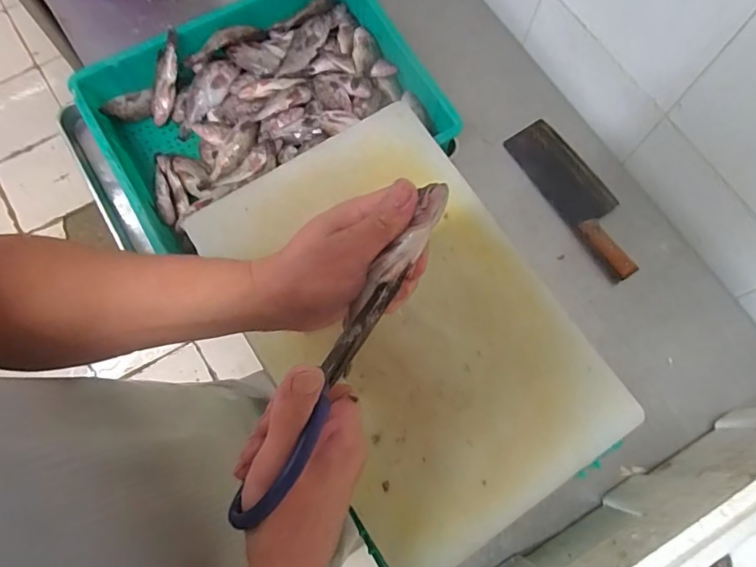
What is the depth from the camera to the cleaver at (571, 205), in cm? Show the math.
Opposite edges: (521, 129), (637, 270)
Actual span across the view ≈ 31.4 cm
Span in the image = sqrt((637 - 521)^2 + (270 - 129)^2) = 183 px
Focal length ≈ 490 px
Distance = focal length * actual span / span in the image = 490 * 31.4 / 183 = 84.1 cm
